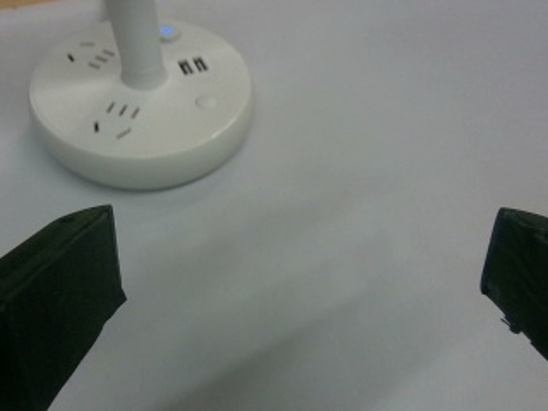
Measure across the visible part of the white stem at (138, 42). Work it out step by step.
Real size ~ 2.0 cm
Opposite edges: (118, 46), (160, 39)
Apparent size = sqrt((160 - 118)**2 + (46 - 39)**2) = 43 px
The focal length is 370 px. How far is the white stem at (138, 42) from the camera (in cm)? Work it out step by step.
Depth = focal length * real size / apparent size = 370 * 2.0 / 43 = 17.2 cm
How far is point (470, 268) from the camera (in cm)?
19.4
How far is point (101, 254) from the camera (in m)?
0.079
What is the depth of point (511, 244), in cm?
7.8
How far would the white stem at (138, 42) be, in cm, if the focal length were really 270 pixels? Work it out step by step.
Depth = focal length * real size / apparent size = 270 * 2.0 / 43 = 12.6 cm
